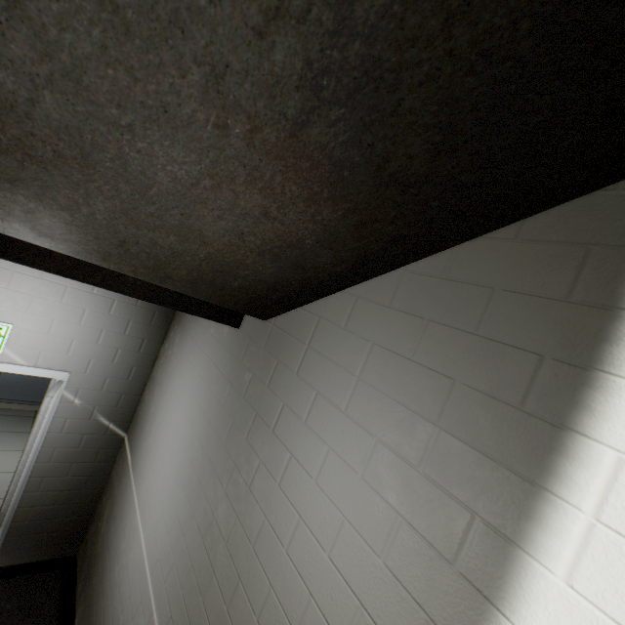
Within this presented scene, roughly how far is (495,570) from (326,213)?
3.73 feet

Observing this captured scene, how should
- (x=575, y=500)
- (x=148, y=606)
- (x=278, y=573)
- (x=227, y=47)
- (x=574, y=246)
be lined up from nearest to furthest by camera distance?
1. (x=227, y=47)
2. (x=575, y=500)
3. (x=574, y=246)
4. (x=278, y=573)
5. (x=148, y=606)

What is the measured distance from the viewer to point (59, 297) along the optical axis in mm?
2939

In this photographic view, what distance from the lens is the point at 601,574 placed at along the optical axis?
27.3 inches

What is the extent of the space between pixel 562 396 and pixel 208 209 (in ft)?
3.94

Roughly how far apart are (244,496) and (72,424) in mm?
2661

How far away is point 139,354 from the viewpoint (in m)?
3.46

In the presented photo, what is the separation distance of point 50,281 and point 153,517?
7.41ft

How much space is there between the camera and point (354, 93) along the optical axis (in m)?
0.69

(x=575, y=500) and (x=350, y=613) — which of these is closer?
(x=575, y=500)

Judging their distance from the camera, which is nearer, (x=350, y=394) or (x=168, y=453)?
(x=350, y=394)

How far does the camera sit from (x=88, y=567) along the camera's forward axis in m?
3.23

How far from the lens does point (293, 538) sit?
136 centimetres

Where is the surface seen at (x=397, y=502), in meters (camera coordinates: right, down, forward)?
(0.29, 0.65, 1.07)

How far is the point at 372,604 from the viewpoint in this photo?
104cm

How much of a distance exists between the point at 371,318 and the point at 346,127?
817 millimetres

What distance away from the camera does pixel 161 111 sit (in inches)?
29.7

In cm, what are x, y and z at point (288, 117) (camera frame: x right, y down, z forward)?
(-6, -47, 75)

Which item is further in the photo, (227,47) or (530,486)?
(530,486)

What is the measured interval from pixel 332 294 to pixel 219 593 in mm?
1656

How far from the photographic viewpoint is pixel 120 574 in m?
2.59

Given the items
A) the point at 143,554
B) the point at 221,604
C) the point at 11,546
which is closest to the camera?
the point at 221,604

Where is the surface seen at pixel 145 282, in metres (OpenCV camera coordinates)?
(-1.00, -0.18, 1.88)
